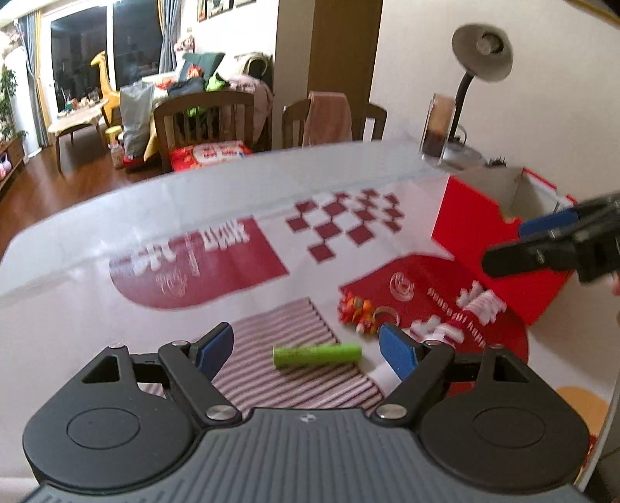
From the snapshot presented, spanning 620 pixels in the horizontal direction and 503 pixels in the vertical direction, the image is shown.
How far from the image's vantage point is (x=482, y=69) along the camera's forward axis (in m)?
0.44

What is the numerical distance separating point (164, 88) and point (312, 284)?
2614mm

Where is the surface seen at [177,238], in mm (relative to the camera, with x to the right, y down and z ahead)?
(-177, -26, 370)

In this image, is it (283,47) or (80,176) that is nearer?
(283,47)

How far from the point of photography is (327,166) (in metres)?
0.57

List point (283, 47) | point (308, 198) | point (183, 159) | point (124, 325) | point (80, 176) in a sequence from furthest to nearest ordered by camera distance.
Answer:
point (80, 176) > point (283, 47) > point (183, 159) > point (308, 198) > point (124, 325)

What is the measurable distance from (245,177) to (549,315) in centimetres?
55.2

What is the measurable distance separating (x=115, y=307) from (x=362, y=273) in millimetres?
294

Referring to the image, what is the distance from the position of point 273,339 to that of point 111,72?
4.82 metres

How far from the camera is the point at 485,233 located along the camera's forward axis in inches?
12.63

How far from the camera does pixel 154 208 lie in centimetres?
42.0

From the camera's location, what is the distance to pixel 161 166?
82.39 inches

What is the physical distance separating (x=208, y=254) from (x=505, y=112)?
944 millimetres

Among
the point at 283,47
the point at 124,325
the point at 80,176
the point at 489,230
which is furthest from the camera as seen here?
the point at 80,176

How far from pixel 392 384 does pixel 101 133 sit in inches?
136.65

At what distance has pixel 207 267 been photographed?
335 millimetres

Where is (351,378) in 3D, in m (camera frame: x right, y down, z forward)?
(0.040, 0.109, 0.244)

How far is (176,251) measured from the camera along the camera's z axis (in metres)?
0.35

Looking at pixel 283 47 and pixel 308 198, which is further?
pixel 283 47

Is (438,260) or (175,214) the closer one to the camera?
(438,260)

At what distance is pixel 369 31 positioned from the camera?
187.1 cm

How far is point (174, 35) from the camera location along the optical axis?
3.06m

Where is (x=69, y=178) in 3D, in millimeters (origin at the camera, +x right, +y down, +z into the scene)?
(-2302, -767, 2035)
